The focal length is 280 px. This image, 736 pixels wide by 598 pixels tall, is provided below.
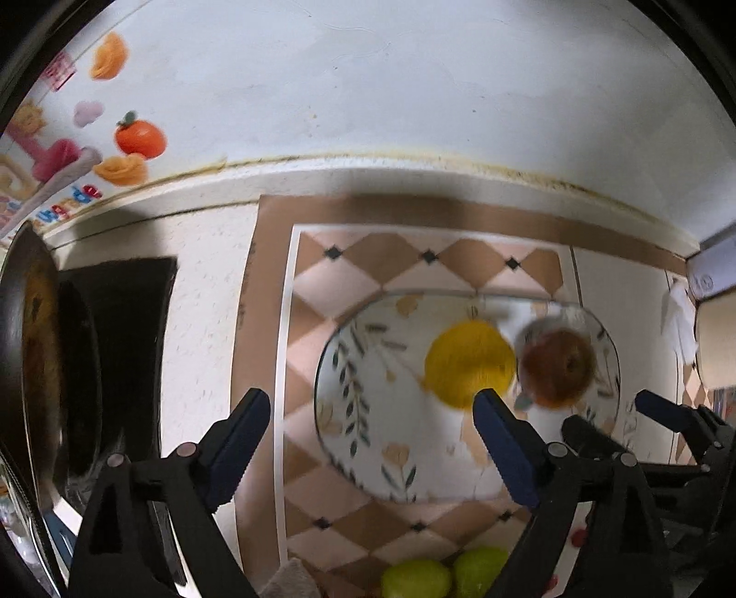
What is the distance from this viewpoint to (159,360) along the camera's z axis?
0.737 feet

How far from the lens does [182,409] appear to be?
0.707 ft

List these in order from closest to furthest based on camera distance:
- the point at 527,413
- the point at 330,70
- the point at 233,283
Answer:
the point at 330,70
the point at 527,413
the point at 233,283

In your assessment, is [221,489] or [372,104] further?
[372,104]

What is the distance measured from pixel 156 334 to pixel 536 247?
39.8 centimetres

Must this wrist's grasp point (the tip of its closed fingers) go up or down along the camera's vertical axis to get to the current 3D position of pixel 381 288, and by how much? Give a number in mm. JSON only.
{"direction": "up", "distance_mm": 55}

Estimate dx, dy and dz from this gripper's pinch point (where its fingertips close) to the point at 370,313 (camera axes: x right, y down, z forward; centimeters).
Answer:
(0.1, -3.4, 8.0)

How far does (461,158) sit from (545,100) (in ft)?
0.322

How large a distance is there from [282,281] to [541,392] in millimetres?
230

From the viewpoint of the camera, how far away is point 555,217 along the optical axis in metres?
0.256

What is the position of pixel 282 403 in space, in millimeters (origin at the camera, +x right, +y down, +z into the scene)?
(-72, 75, 218)

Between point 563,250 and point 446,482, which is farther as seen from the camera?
point 563,250

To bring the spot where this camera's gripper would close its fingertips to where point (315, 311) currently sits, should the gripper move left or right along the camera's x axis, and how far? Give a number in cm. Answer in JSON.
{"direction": "left", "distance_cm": 4.5}

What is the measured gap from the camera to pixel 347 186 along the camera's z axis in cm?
24.6

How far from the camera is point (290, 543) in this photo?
0.187 metres

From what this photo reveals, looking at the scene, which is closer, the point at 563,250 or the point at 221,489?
the point at 221,489

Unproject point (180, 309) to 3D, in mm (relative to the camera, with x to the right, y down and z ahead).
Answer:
(-190, -2, 238)

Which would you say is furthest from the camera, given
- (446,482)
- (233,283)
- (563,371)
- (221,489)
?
(233,283)

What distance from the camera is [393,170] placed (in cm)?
22.4

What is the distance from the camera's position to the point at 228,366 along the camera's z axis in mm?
225

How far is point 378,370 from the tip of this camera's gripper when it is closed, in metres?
0.086

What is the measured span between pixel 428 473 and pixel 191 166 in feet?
1.156

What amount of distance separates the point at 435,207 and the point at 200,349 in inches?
10.32

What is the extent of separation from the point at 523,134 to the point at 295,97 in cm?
18.0

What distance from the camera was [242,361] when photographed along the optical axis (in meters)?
0.225

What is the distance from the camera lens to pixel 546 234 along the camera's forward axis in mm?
252

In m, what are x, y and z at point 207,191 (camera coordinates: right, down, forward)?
(-0.168, -0.125, 0.238)
